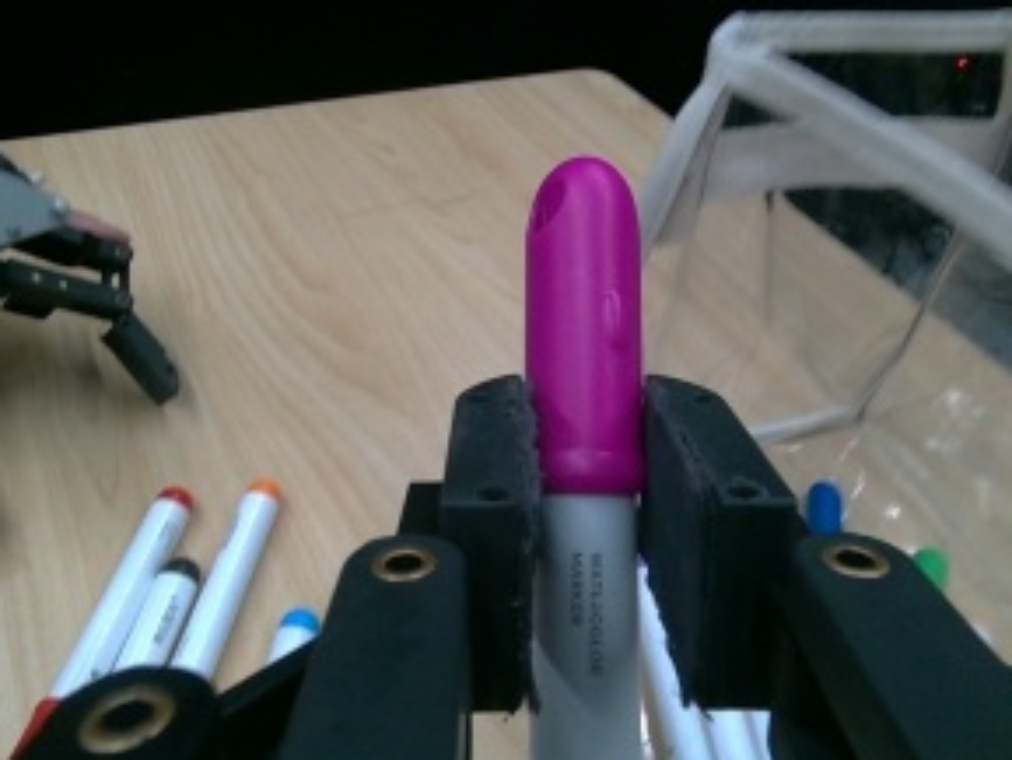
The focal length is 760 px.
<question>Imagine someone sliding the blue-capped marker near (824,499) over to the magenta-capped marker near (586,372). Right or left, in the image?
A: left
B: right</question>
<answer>A</answer>
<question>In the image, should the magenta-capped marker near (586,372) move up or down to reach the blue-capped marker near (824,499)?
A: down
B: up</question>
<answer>A</answer>
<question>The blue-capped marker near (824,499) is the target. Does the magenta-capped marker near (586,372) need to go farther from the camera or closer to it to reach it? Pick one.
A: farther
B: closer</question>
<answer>A</answer>
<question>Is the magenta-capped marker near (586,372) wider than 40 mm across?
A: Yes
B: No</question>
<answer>B</answer>
